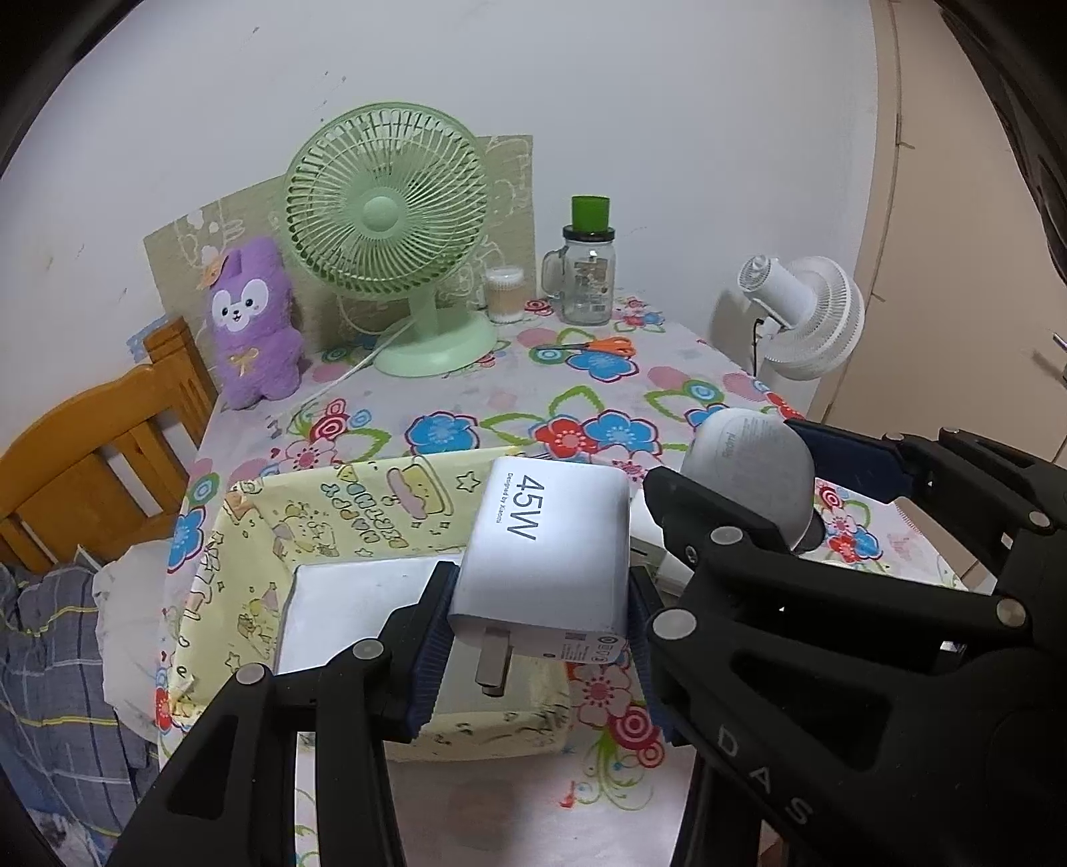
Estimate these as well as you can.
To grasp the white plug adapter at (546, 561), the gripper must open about 4.3 centimetres.
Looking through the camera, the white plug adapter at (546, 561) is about 10.5 centimetres away.
